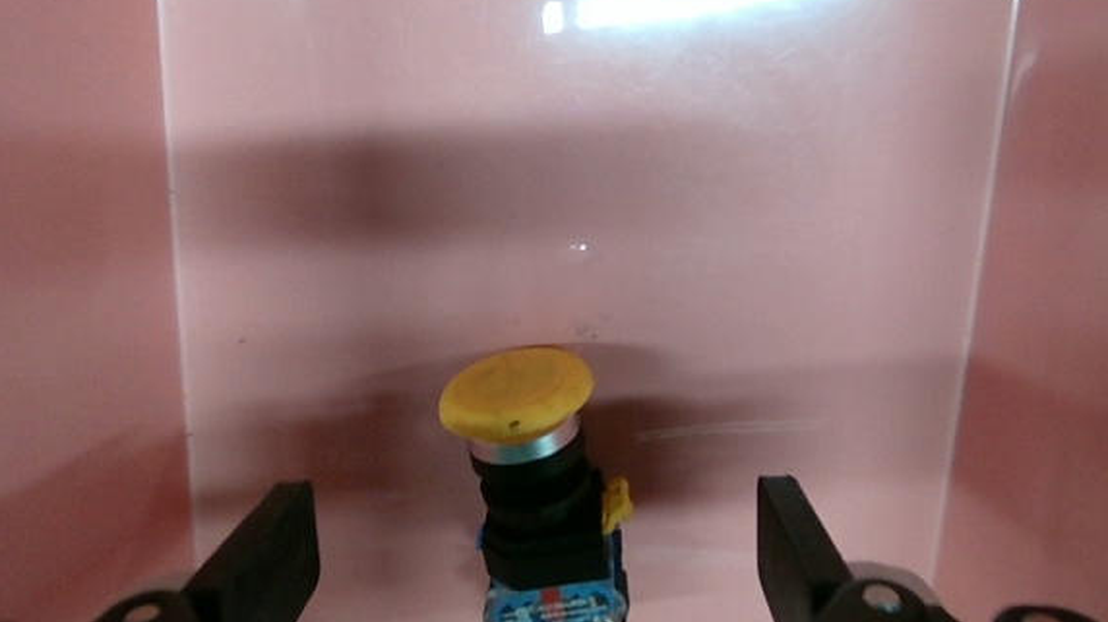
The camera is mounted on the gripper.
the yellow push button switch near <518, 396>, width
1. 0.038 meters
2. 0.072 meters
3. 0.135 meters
1. 0.038 meters
